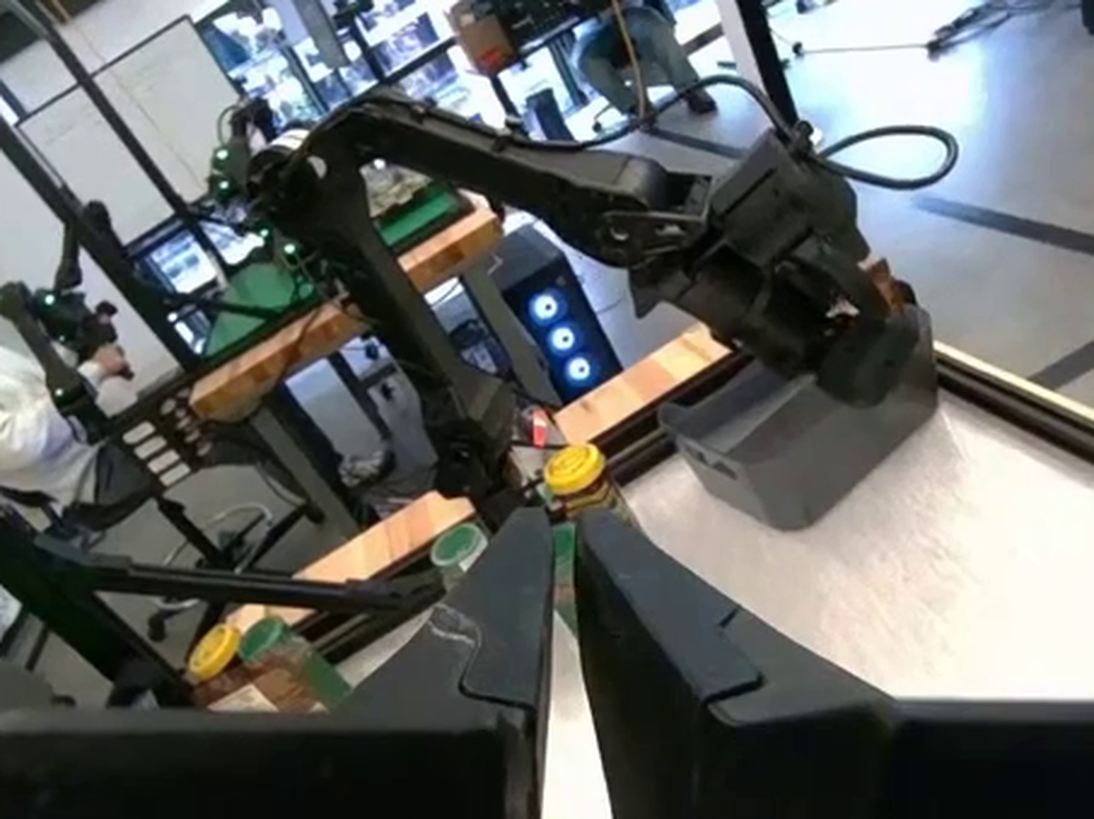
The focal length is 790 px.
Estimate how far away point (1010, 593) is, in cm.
48.3
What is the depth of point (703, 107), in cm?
458.3
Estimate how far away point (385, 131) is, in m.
0.542
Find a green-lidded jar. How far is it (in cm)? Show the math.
Location: (298, 677)
Edge pixels: (266, 695), (312, 649)
Size in the image = sqrt((312 - 266)**2 + (695 - 649)**2) = 65 px
True size ~ 5.0 cm
Depth = focal length * true size / size in the image = 790 * 5.0 / 65 = 60.8 cm
